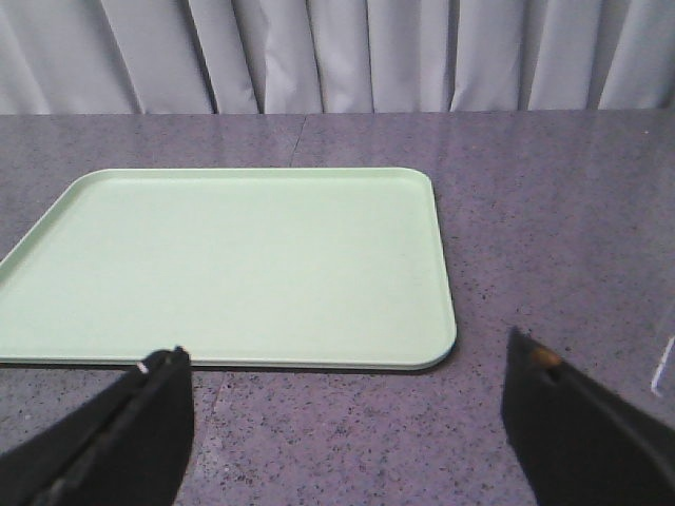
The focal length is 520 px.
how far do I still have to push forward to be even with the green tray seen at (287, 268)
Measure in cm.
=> approx. 30.6 cm
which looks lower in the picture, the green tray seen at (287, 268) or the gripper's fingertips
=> the gripper's fingertips
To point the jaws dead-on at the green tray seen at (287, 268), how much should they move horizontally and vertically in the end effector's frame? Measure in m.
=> left: 0.045 m, then down: 0.105 m
